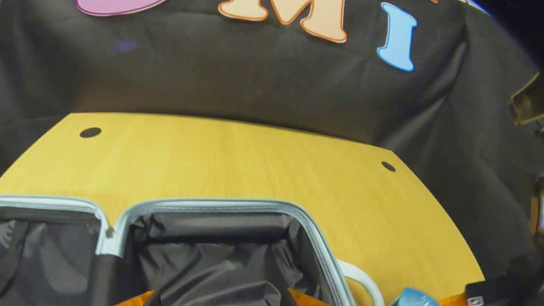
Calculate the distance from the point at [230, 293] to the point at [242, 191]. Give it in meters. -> About 0.206 m, straight-line.
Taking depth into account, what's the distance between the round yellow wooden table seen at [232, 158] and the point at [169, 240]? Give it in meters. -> Somewhere around 0.266 m.
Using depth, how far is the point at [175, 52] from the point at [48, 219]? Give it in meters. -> That's roughly 0.468 m.
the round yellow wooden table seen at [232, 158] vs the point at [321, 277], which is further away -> The round yellow wooden table seen at [232, 158], by depth.
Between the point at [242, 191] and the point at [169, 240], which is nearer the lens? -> The point at [169, 240], I think.
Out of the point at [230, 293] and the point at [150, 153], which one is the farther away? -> My answer is the point at [150, 153].
